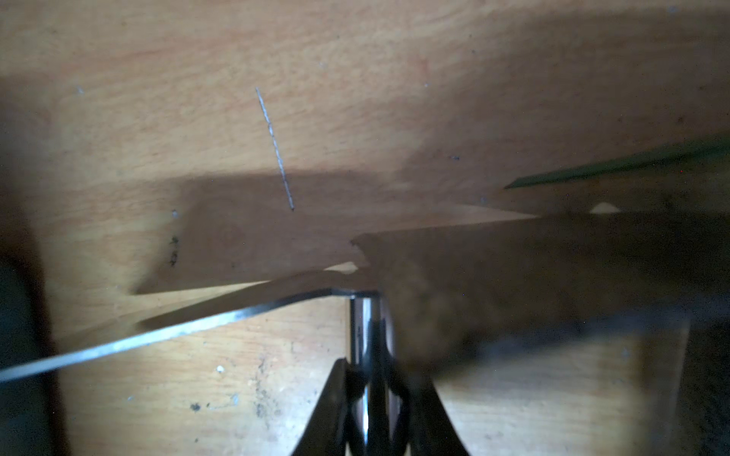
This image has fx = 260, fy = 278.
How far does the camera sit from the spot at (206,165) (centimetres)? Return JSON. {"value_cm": 11.9}
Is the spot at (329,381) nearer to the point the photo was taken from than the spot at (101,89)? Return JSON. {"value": true}
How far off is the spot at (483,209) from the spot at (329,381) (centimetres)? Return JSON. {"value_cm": 7.6}
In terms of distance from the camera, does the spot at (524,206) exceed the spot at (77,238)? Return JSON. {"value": false}
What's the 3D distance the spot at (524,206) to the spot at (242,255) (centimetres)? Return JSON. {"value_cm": 11.8}
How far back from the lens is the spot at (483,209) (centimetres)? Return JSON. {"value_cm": 9.8}
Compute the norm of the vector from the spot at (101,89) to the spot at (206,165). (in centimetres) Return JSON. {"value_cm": 7.2}
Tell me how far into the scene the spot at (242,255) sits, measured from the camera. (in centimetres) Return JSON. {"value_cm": 11.5}
